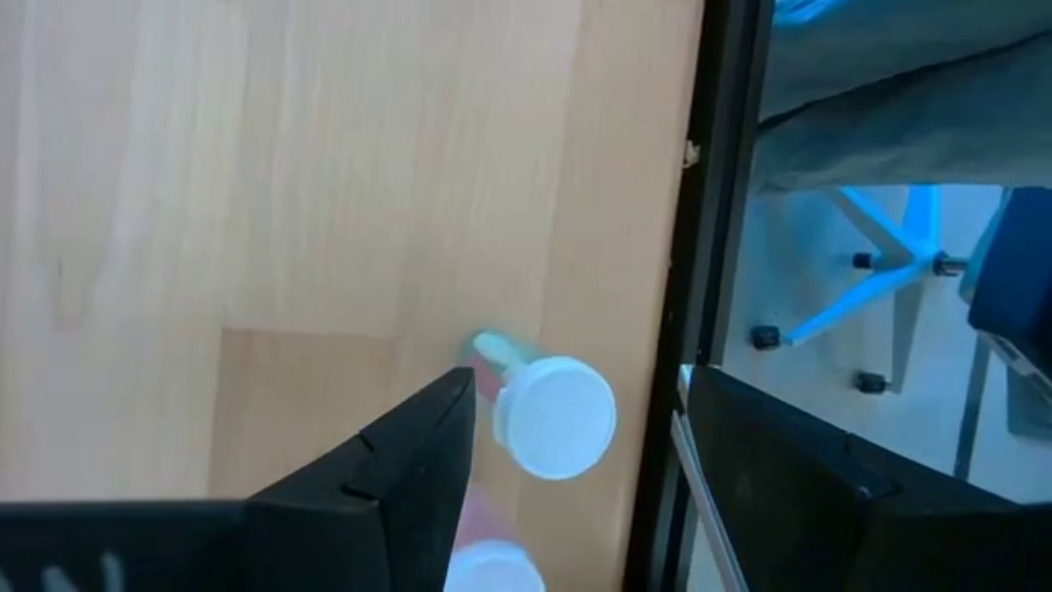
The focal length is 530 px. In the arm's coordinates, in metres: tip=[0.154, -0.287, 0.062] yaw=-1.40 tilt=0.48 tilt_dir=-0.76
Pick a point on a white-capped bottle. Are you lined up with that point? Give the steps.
White-capped bottle: at (556, 416)
Where the gripper would land: (564, 386)
Offset right in the image ~ -0.001 m
Offset up in the image ~ -0.007 m
Image right, in the arm's axes = (cos(yaw), sin(yaw)) = (cos(-1.40), sin(-1.40)) = (0.170, -0.985)
Image up, in the arm's axes = (-sin(yaw), cos(yaw)) = (0.985, 0.170)
Move = offset right * image right + offset up * image up = -0.001 * (0.170, -0.985) + (-0.007) * (0.985, 0.170) = (-0.007, 0.000) m
Goal = tip + move = (0.154, -0.287) + (-0.007, 0.000) = (0.147, -0.287) m
Distance to move = sqrt((-0.007)**2 + 0.000**2) = 0.007 m
Lined up (within 0.02 m)? 0.007 < 0.02, so yes
